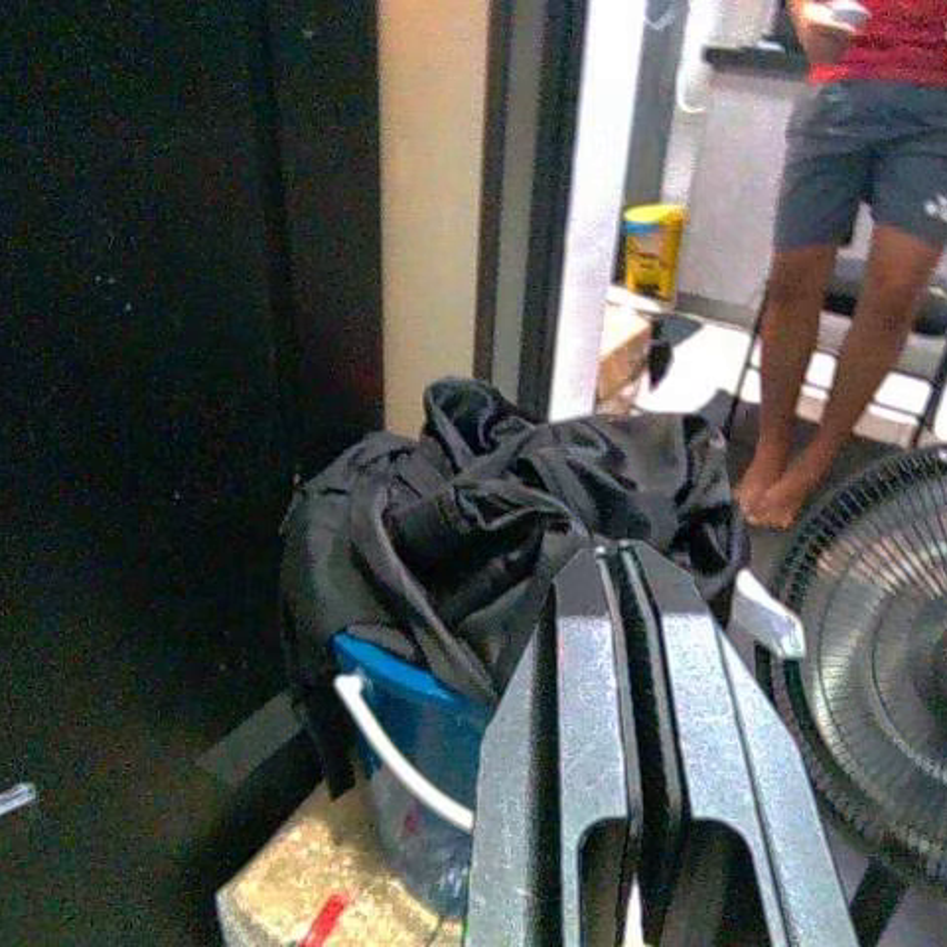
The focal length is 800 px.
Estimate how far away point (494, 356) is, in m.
1.296
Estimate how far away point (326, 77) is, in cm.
53.1
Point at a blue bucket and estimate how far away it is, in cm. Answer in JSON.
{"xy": [417, 833], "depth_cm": 57.4}
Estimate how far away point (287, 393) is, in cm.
58.6
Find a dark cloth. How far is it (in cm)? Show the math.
Position in the image: (425, 547)
Edges: (284, 536), (746, 550)
Size in the image = √((746 - 284)² + (550 - 536)²) = 462 px
Physical size ≈ 31.4 cm
Depth = focal length × physical size / size in the image = 800 × 31.4 / 462 = 54.4 cm
